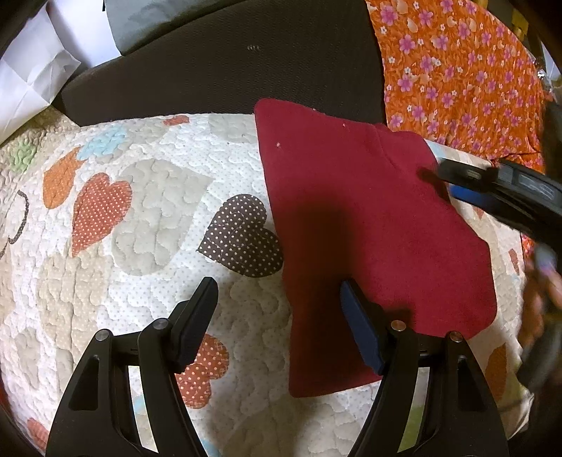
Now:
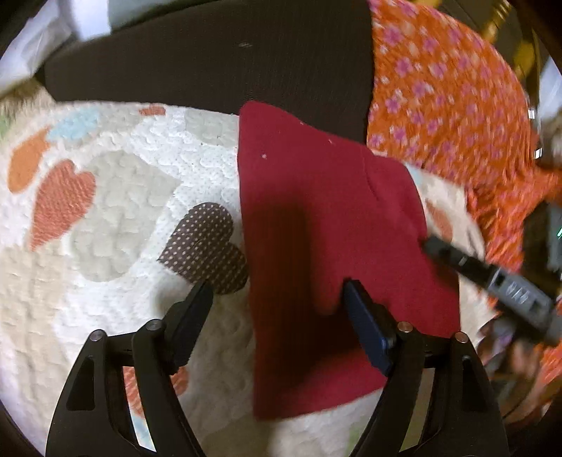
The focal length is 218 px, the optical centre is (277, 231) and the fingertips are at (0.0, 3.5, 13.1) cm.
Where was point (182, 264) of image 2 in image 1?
[220, 252]
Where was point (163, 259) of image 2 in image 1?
[202, 249]
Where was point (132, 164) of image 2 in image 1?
[165, 169]
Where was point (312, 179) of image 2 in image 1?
[331, 166]
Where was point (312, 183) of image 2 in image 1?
[331, 170]
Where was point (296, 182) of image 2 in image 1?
[315, 170]
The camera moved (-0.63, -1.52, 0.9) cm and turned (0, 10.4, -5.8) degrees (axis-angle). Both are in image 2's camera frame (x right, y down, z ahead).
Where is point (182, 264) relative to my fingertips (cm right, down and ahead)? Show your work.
Same point in image 1: (220, 252)
Lens distortion: too large to triangulate
Depth ≈ 16.1 cm
Right of the camera ≈ -7.7 cm
Down from the camera ≈ 2.7 cm
Offset = (right, down, depth) − fingertips = (-7.7, 2.7, 16.1) − (0.0, 3.5, 13.1) = (-7.7, -0.8, 3.0) cm
Between the fingers? no
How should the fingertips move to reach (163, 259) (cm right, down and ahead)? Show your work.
Same point in image 1: (202, 249)
Lens distortion: too large to triangulate
Depth ≈ 15.7 cm
Right of the camera ≈ -9.2 cm
Down from the camera ≈ 2.3 cm
Offset = (right, down, depth) − fingertips = (-9.2, 2.3, 15.7) − (0.0, 3.5, 13.1) = (-9.2, -1.2, 2.6) cm
Between the fingers? no
